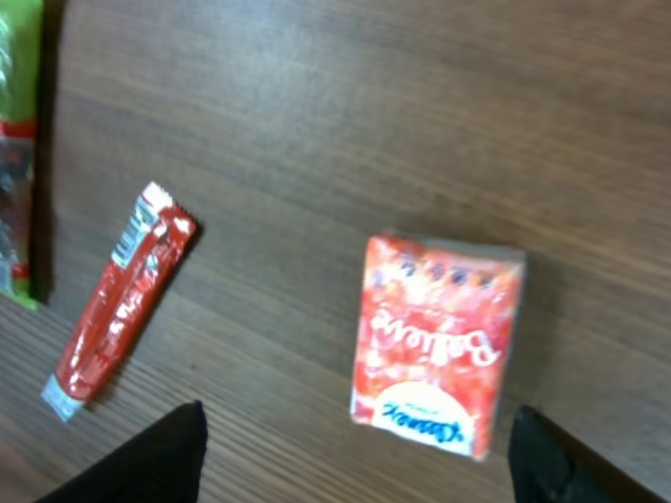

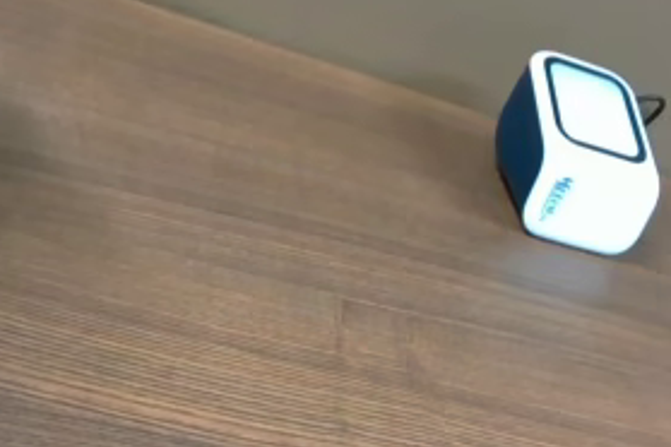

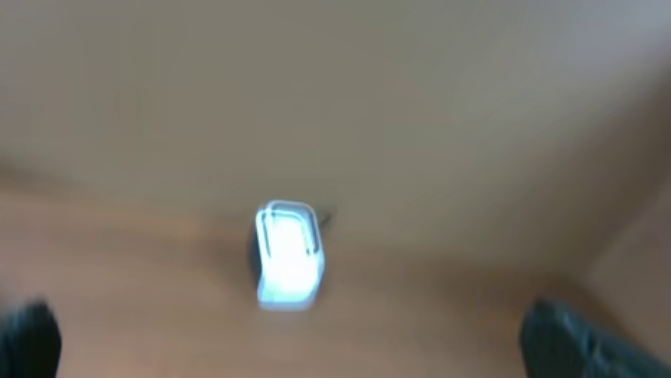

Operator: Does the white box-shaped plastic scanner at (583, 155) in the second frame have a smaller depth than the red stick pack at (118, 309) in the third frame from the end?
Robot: No
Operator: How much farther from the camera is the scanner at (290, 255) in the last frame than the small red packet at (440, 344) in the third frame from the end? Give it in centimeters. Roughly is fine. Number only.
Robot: 54
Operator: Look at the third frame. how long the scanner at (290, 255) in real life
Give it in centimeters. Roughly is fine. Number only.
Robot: 17
